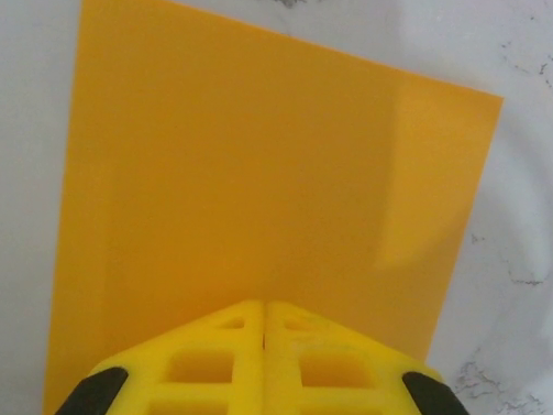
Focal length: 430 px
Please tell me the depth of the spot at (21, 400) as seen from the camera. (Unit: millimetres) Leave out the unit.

73

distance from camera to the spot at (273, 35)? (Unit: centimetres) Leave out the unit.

7.8

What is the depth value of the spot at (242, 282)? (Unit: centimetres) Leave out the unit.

8.8

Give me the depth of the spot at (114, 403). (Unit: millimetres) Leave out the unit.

56

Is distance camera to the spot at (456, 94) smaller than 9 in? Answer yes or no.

yes

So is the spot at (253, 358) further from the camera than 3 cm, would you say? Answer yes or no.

yes

